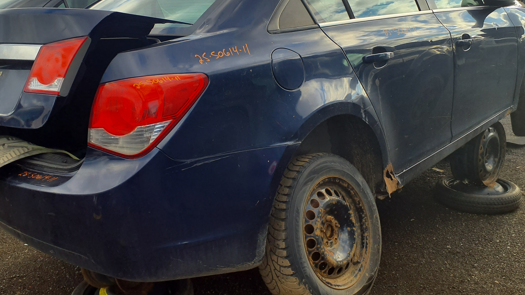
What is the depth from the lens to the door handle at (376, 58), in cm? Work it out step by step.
Edge pixels: (362, 60), (393, 55)
Physical size across the view ≈ 13.6 cm
Apparent size = √((393 − 362)² + (60 − 55)²) = 31 px
Focal length ≈ 460 px
Depth = focal length × physical size ÷ apparent size = 460 × 13.6 ÷ 31 = 201.8 cm
